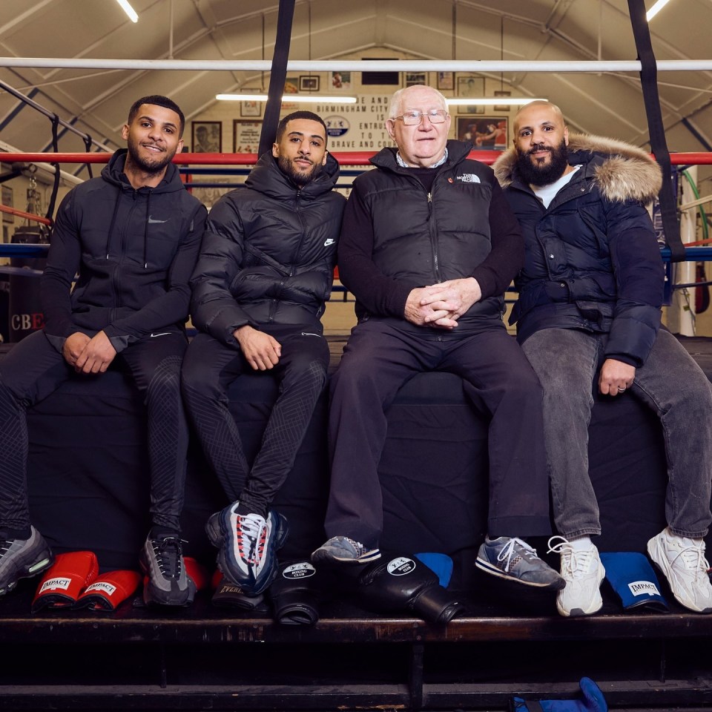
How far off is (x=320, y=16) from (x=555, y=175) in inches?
336

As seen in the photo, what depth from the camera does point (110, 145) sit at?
10.1 m

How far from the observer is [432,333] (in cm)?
194

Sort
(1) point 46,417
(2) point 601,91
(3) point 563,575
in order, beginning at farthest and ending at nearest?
(2) point 601,91 > (1) point 46,417 > (3) point 563,575

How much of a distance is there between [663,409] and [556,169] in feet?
2.86

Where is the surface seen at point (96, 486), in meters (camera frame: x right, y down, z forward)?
(-0.76, 0.38, 1.96)

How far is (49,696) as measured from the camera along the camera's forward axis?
1.67m

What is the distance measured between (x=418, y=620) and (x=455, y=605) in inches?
3.8

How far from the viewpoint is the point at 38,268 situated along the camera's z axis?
5.49 m

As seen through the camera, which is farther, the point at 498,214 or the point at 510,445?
the point at 498,214

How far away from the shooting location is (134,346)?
197 centimetres

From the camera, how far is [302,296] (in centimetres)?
210

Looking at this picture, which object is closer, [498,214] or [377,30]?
[498,214]

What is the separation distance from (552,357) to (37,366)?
1.44m

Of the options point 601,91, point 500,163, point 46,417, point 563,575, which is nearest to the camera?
point 563,575

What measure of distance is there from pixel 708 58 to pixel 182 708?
8439 mm

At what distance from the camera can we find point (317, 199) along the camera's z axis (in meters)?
2.20

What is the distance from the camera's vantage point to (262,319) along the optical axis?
205 centimetres

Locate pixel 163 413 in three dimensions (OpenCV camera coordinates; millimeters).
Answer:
(-515, 154, 1802)

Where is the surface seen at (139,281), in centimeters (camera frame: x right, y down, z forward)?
(-68, -23, 212)

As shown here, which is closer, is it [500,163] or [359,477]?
[359,477]

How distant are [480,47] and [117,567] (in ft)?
33.4

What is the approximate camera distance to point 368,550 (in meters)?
1.64
